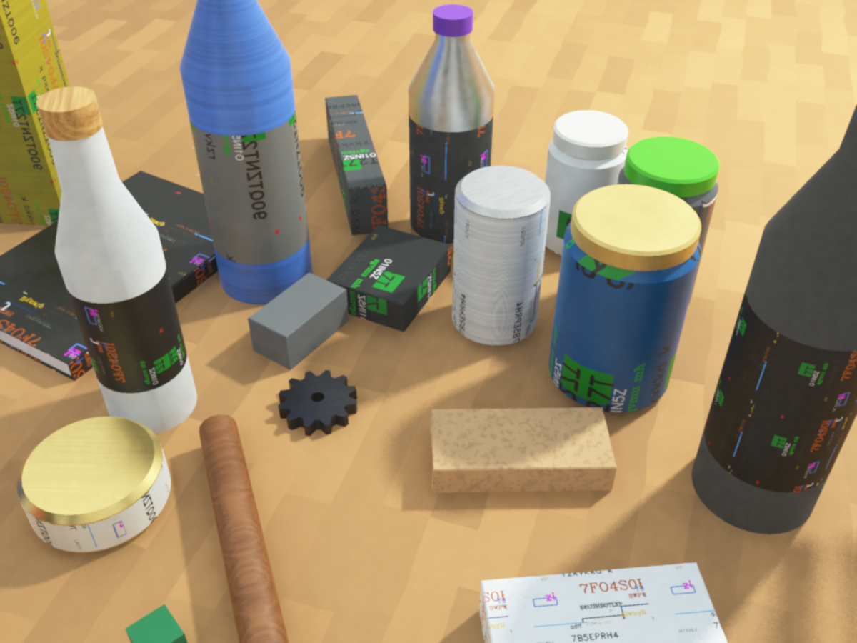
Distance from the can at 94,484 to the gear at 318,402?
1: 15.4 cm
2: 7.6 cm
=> 1: 15.4 cm
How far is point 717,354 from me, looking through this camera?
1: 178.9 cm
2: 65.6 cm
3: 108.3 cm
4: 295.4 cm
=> 2: 65.6 cm
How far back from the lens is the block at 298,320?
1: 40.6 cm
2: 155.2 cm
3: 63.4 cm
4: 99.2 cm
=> 3: 63.4 cm
